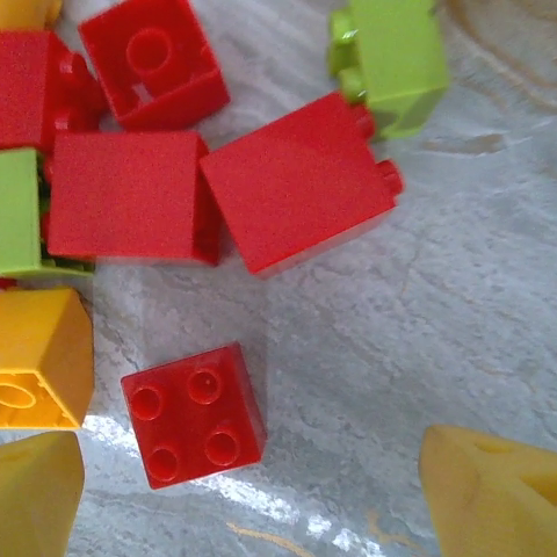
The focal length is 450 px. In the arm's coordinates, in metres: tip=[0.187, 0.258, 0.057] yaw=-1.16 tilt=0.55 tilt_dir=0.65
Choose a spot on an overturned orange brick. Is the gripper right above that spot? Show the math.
Overturned orange brick: at (13, 360)
Where the gripper would land: (269, 415)
Error right in the picture ~ -0.063 m
Error up in the picture ~ 0.018 m
Picture right, in the arm's axes = (cos(yaw), sin(yaw)) = (cos(-1.16), sin(-1.16)) = (0.399, -0.917)
Picture up, in the arm's axes = (-sin(yaw), cos(yaw)) = (0.917, 0.399)
Move = error right * picture right + error up * picture up = -0.063 * (0.399, -0.917) + 0.018 * (0.917, 0.399) = (-0.009, 0.065) m
New position = tip + move = (0.187, 0.258) + (-0.009, 0.065) = (0.178, 0.323) m
Distance to move = sqrt((-0.009)**2 + 0.065**2) = 0.066 m
Lined up (within 0.02 m)? 0.066 >= 0.02, so no
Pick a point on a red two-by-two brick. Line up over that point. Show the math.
Red two-by-two brick: at (193, 414)
Where the gripper would land: (269, 415)
Error right in the picture ~ -0.018 m
Error up in the picture ~ 0.003 m
Picture right, in the arm's axes = (cos(yaw), sin(yaw)) = (cos(-1.16), sin(-1.16)) = (0.399, -0.917)
Picture up, in the arm's axes = (-sin(yaw), cos(yaw)) = (0.917, 0.399)
Move = error right * picture right + error up * picture up = -0.018 * (0.399, -0.917) + 0.003 * (0.917, 0.399) = (-0.004, 0.018) m
New position = tip + move = (0.187, 0.258) + (-0.004, 0.018) = (0.183, 0.276) m
Distance to move = sqrt((-0.004)**2 + 0.018**2) = 0.018 m
Lined up before moving (within 0.02 m)? 0.018 < 0.02, so yes
